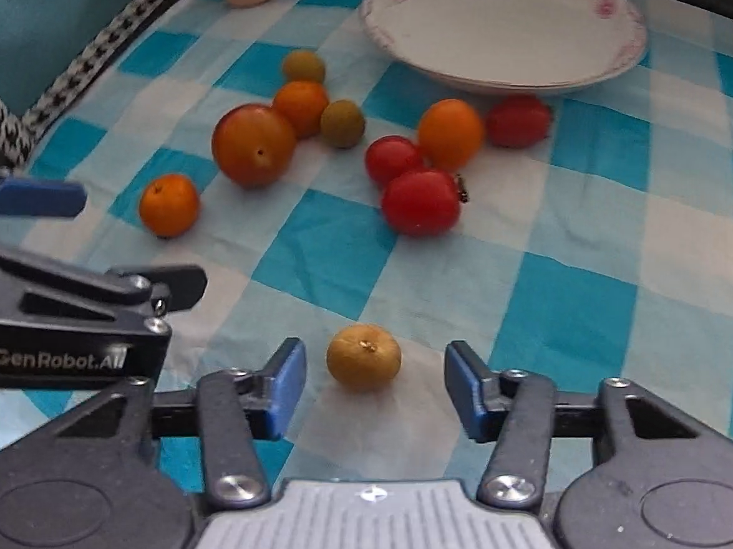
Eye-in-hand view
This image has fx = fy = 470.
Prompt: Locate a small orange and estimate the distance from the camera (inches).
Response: (169, 206), 8.5 inches

